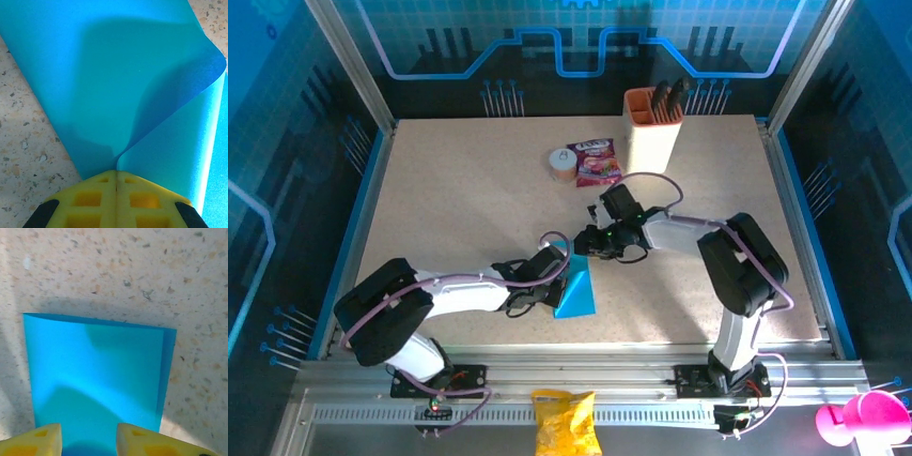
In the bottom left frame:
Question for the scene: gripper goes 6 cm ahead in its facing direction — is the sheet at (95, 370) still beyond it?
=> nope
